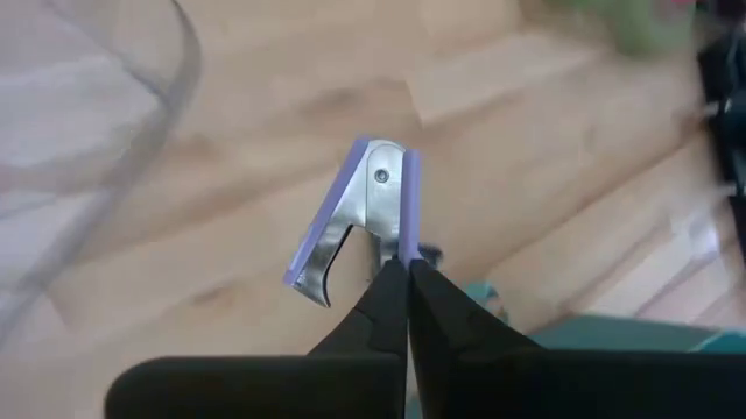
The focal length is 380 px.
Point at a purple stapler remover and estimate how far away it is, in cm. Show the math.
Position in the image: (361, 201)
Opposite edges: (322, 205), (394, 243)
Size in pixels = √((394 - 322)² + (243 - 205)²) = 81 px
Physical size ≈ 2.5 cm
Depth = focal length · physical size / size in pixels = 380 · 2.5 / 81 = 11.7 cm
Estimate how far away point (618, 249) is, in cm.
40.4
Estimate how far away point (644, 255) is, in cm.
42.1
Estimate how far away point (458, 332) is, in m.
0.065
